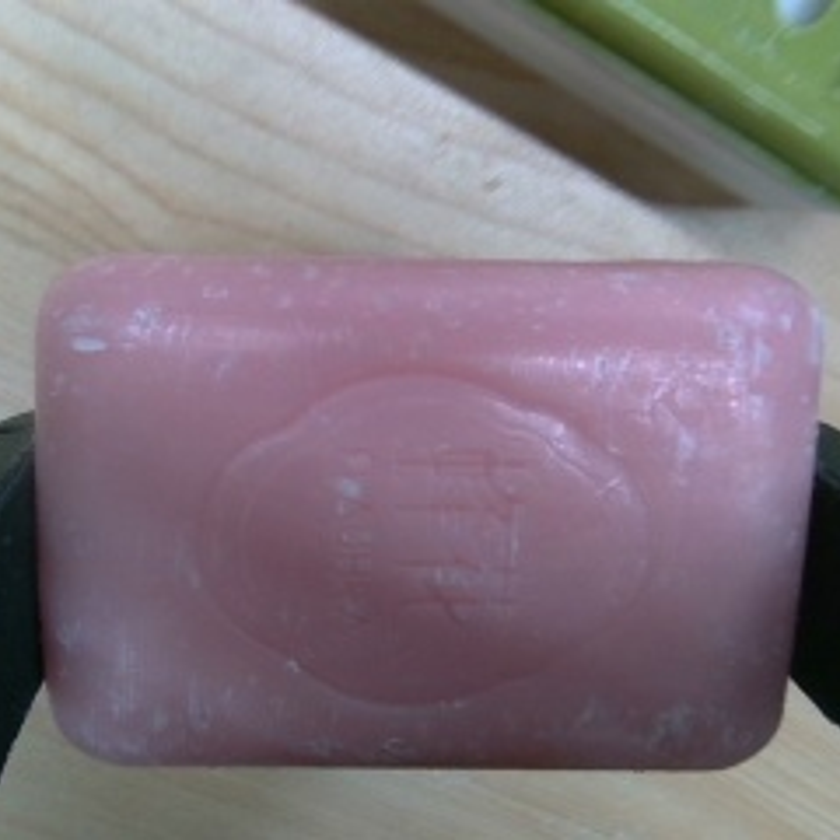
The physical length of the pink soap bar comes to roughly 7.0 centimeters.
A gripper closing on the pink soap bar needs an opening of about 4.7 centimeters.
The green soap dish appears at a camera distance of 9.9 centimeters.
